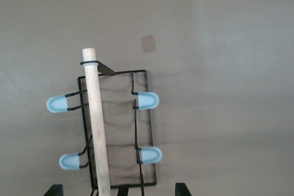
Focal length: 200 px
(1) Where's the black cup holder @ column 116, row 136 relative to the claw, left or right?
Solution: Going by the photo, left.
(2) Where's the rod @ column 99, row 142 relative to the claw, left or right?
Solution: Going by the photo, left.
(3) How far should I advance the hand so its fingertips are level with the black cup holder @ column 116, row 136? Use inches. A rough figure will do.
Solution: 9 inches.
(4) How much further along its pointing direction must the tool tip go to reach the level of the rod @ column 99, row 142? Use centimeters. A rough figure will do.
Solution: About 5 centimeters, forward only.
